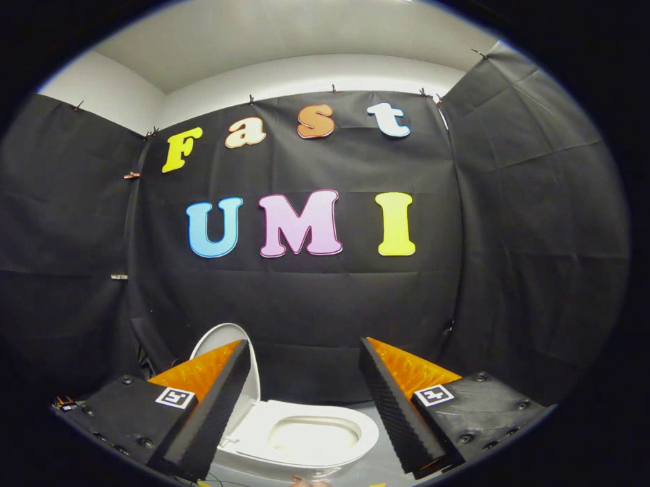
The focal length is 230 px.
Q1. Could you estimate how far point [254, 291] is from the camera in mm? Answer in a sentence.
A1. The photo places point [254, 291] at a depth of 929 mm.

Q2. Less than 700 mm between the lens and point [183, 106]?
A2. No

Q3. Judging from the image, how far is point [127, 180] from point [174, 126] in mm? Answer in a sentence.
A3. Point [174, 126] lies at a distance from point [127, 180] of about 542 mm.

